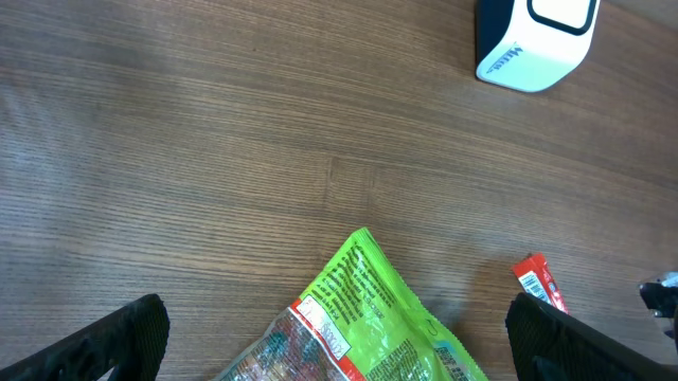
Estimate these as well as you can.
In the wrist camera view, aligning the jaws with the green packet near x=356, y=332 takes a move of 1.1 cm to the right and 11.1 cm down.
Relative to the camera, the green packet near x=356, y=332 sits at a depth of 22.6 cm.
